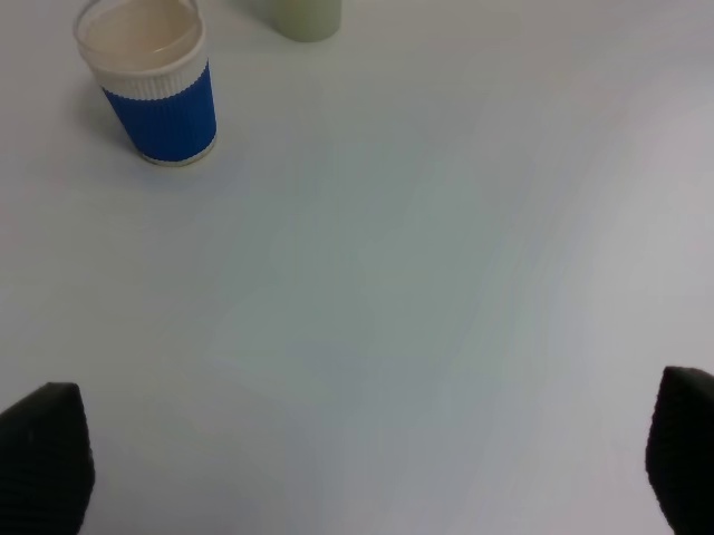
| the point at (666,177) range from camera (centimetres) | 45.3 |
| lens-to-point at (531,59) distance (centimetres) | 53.2 |
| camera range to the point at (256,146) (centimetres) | 47.8 |
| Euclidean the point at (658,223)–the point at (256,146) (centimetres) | 27.3 |
